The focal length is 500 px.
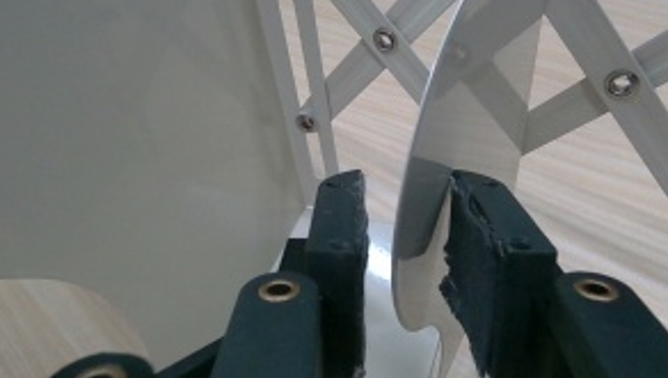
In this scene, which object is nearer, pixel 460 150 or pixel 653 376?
pixel 653 376

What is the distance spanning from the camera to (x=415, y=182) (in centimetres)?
9.2

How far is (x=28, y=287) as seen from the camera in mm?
258

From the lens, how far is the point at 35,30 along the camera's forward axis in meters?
0.142

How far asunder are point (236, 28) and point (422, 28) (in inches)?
3.02

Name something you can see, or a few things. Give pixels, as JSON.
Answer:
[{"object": "wider plate", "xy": [88, 111]}, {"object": "thin plate", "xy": [474, 122]}]

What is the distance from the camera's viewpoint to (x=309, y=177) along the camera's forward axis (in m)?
0.250

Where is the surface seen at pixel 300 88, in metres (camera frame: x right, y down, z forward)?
(-0.023, -0.073, 0.359)

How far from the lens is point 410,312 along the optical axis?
0.113m

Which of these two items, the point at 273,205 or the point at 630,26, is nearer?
the point at 273,205

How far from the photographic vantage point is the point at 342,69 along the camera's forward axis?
202 millimetres

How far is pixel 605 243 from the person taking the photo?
0.741ft

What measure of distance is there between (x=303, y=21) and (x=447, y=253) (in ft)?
0.390

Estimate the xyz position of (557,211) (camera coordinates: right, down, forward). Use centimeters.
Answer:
(11.3, 1.1, 24.4)

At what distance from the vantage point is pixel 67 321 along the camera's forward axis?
239mm

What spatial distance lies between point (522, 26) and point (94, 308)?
223 mm

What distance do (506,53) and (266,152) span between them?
0.465ft

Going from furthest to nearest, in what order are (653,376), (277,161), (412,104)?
(412,104)
(277,161)
(653,376)
